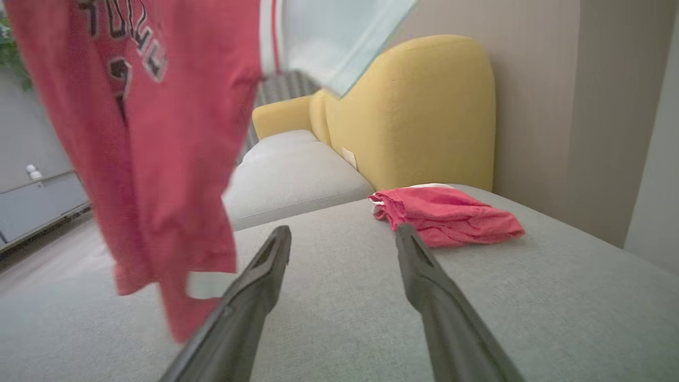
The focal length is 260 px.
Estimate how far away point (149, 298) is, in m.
0.336
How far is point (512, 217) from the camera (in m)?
0.314
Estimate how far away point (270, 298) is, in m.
0.083
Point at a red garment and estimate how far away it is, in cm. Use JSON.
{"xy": [453, 220], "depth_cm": 32.2}
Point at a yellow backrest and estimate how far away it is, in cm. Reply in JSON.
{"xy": [411, 120], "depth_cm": 62.3}
